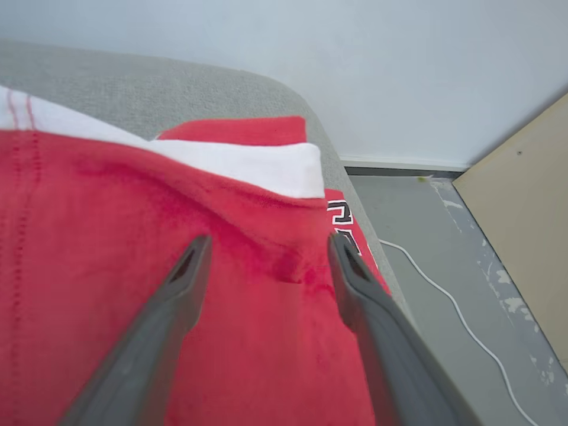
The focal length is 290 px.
The z-distance from the camera to the surface at 103,71 is 0.243 m.
Looking through the camera, the surface at 276,106 is about 0.338 m away.
The range from the camera to the surface at 491,90 is 0.677 m.
Depth-wise, of the surface at 523,105 and the surface at 271,107, the nearer is the surface at 271,107.
The surface at 354,34 has a depth from the camera of 0.479 m.
From the viewpoint of this photo, the surface at 107,105 is 0.222 m away.
The real-world distance between the surface at 276,106 and the surface at 354,34 is approximately 0.247 m.
